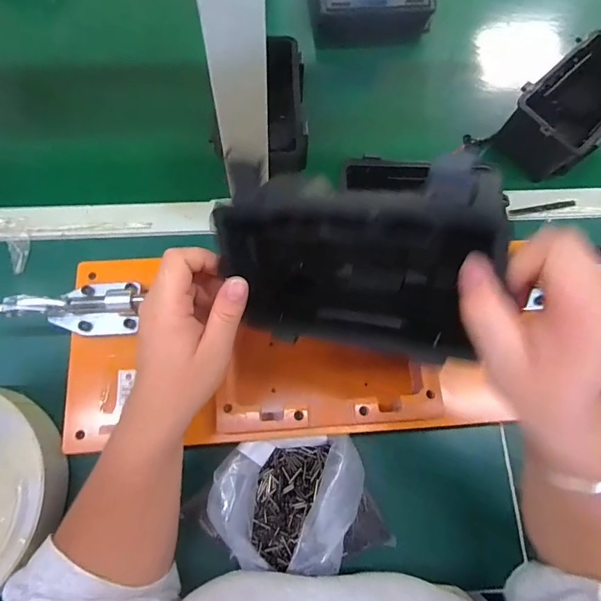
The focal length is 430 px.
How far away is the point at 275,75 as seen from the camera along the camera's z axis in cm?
54.9

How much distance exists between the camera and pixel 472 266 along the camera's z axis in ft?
0.746

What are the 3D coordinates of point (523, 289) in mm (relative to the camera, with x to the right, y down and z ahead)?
(110, -5, 211)

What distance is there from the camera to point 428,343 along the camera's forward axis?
0.338 metres

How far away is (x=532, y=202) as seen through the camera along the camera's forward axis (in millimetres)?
551

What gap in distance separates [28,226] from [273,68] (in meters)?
0.359

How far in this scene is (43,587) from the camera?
318 millimetres

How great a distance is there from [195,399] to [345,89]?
516mm

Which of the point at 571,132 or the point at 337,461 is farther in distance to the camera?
the point at 571,132

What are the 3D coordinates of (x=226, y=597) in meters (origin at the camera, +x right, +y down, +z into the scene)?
(-0.056, 0.224, 0.325)

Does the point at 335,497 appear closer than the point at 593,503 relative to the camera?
No

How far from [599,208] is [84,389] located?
626mm

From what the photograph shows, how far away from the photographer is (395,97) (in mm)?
610

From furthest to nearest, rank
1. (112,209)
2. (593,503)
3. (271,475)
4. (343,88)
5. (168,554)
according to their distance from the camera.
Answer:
(343,88) > (112,209) > (271,475) > (168,554) > (593,503)

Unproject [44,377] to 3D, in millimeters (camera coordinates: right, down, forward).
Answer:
(-296, 89, 497)

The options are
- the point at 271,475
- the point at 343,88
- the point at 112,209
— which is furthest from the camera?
the point at 343,88

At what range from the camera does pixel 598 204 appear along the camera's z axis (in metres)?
0.550

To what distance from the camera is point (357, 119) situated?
0.595 meters

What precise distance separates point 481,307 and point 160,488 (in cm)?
25.9

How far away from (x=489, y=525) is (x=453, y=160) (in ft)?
1.366

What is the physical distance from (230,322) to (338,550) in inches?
9.67

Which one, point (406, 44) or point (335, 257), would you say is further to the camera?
point (406, 44)

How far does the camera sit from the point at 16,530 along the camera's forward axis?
374 mm
